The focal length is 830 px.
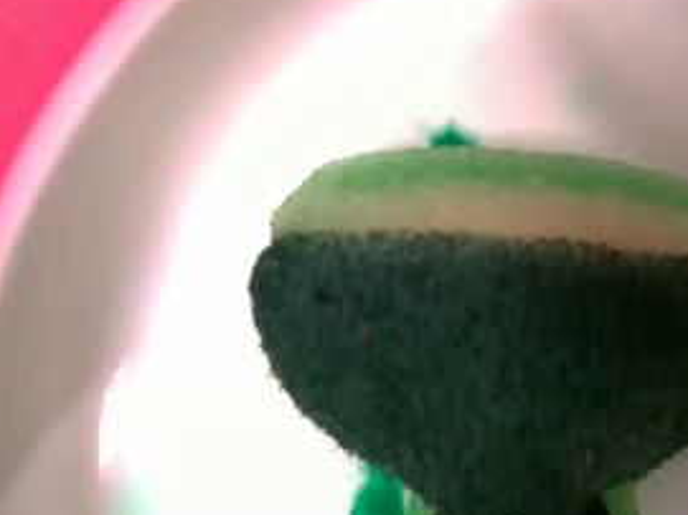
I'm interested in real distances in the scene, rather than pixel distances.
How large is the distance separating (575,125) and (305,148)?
0.116 ft

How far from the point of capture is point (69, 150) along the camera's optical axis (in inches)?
4.37

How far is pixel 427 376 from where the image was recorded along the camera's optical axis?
3.03 inches

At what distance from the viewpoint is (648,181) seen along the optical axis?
0.353 feet

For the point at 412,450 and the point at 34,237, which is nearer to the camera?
the point at 412,450

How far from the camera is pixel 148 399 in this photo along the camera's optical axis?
4.69 inches

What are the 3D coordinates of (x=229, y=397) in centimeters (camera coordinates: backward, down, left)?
(-11.8, 1.9, 1.5)

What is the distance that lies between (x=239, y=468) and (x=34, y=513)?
28 mm

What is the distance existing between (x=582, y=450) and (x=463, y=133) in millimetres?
47

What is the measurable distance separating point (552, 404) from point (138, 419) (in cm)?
6.4

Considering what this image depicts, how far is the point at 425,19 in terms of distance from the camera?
0.341ft

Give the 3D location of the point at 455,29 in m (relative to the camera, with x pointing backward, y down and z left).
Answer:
(-0.104, -0.029, -0.014)

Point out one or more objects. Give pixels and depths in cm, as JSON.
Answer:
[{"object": "sponge", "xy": [526, 351], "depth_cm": 7.5}]

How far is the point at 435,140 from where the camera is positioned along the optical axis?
4.23 inches

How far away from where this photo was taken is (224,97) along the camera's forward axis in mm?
108

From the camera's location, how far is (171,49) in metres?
0.107

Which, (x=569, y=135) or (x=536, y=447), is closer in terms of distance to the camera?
(x=536, y=447)
